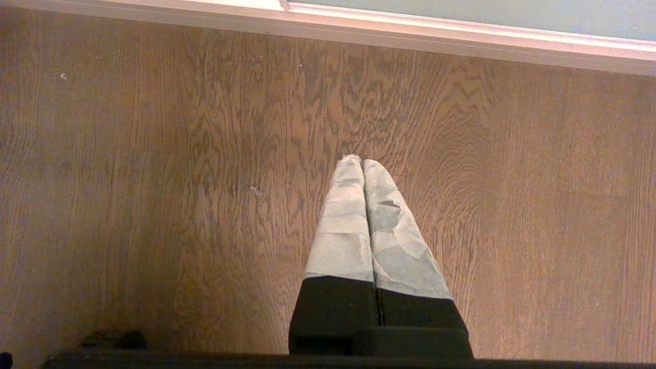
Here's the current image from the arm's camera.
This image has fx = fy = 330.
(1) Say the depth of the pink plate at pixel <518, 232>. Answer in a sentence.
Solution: I don't see any pink plate in this image.
